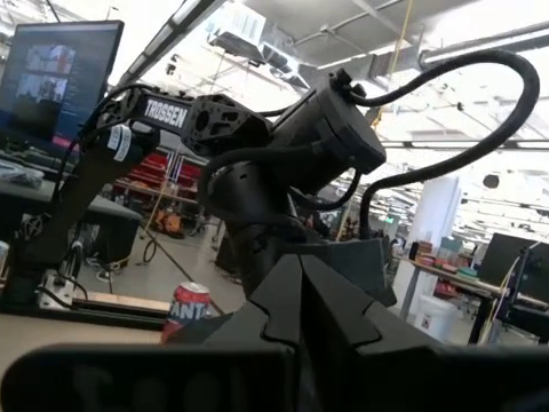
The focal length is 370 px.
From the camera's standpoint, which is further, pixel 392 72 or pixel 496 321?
pixel 392 72

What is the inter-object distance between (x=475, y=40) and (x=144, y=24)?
3.268 metres

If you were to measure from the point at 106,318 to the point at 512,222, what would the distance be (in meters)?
5.322

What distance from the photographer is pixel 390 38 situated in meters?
3.678

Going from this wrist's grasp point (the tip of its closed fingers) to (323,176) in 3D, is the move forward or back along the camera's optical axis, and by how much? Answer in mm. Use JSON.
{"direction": "forward", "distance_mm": 159}

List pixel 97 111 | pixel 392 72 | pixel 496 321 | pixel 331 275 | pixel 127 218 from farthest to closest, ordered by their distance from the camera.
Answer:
pixel 392 72, pixel 496 321, pixel 127 218, pixel 97 111, pixel 331 275

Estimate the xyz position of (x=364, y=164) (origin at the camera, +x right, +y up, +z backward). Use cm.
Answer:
(6.2, 2.9, -25.8)

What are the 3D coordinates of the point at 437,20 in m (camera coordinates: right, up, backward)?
(1.430, 1.634, -3.282)

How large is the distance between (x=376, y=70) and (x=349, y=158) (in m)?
4.090

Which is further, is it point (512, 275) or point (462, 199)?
point (462, 199)

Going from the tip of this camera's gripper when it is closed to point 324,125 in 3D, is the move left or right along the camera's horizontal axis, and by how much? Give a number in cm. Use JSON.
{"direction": "right", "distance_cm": 2.6}

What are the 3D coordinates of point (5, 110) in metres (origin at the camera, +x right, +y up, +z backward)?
(-0.932, 0.330, -1.248)

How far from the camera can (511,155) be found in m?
4.704

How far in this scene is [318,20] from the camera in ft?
12.316

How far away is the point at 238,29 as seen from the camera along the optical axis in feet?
12.193

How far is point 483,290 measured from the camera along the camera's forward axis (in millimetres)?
3043

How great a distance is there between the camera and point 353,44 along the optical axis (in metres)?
3.966

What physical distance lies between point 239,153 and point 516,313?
3.157 m

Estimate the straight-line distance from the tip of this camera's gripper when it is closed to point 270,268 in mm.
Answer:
159

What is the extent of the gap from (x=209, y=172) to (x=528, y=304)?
10.667ft

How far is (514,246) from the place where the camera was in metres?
3.149

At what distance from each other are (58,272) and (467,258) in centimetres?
476.2

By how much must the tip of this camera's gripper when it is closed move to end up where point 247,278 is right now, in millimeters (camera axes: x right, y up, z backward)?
(-28, -35, -167)

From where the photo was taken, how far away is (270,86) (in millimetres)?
5278

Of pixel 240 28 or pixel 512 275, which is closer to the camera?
pixel 512 275

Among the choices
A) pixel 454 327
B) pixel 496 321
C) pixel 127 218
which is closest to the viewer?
pixel 127 218

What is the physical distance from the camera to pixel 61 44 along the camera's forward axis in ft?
3.658
